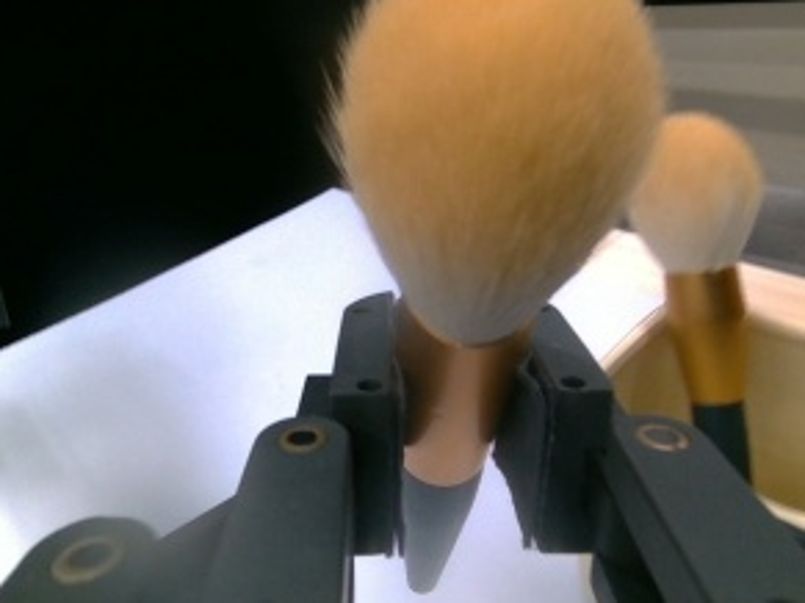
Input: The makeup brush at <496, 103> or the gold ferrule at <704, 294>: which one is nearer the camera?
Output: the makeup brush
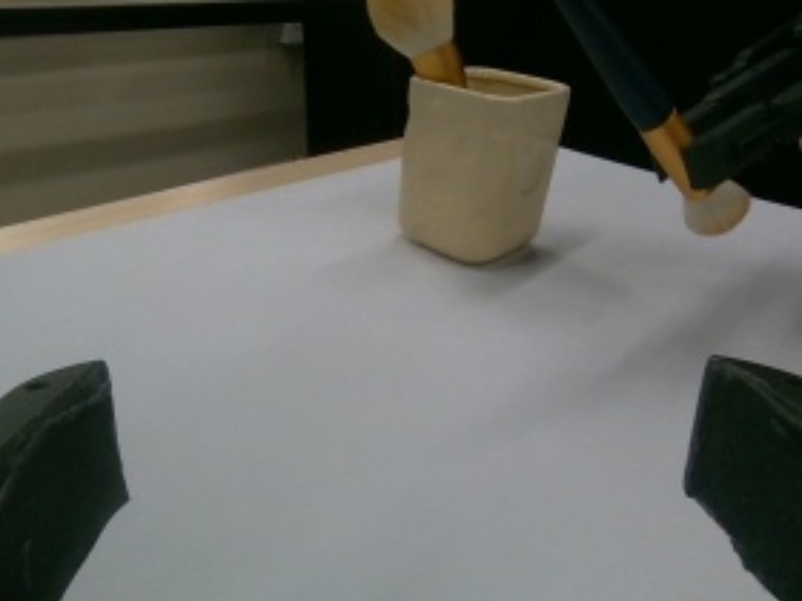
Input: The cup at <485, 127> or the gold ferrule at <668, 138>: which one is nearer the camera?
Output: the gold ferrule
